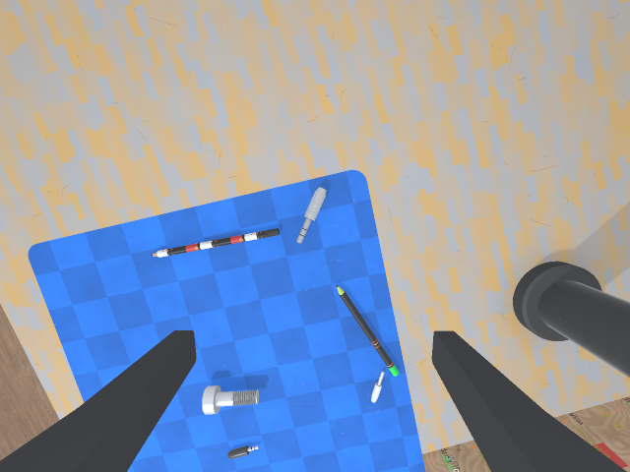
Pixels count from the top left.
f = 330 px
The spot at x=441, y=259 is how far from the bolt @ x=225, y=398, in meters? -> ~0.298 m
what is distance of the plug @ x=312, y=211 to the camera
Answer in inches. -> ~13.9 in
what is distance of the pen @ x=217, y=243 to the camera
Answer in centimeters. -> ~36.3 cm
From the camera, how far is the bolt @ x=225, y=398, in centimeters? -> ~37.9 cm
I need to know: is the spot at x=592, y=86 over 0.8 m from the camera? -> no
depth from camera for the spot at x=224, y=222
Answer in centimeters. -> ~36.7 cm
